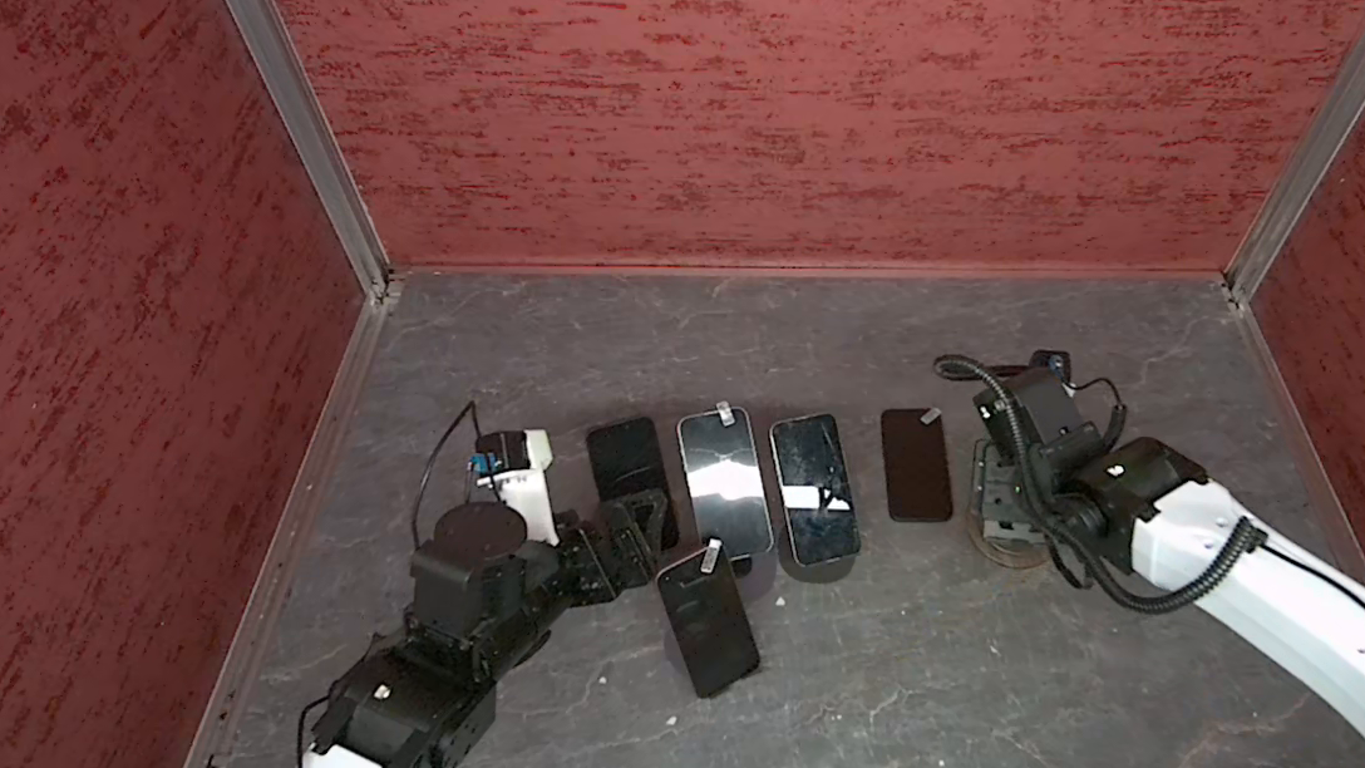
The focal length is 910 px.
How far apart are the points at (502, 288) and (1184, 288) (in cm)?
92.2
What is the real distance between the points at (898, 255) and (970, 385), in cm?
22.9
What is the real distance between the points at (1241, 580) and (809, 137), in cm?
73.0
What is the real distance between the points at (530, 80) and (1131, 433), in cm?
80.9
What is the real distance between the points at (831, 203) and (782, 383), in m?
0.24
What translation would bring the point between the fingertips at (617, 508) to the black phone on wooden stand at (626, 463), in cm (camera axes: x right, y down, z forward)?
-1.5, -2.3, 14.0
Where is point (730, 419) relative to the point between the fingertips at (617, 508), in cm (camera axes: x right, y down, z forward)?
9.1, -6.8, 13.0
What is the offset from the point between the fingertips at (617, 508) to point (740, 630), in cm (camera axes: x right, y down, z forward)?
10.2, 12.7, 7.6
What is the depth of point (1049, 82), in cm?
103.0
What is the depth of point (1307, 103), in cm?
106.7
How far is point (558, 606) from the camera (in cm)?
66.1
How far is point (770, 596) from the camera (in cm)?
93.9
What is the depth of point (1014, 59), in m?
1.01
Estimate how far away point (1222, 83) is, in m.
1.04
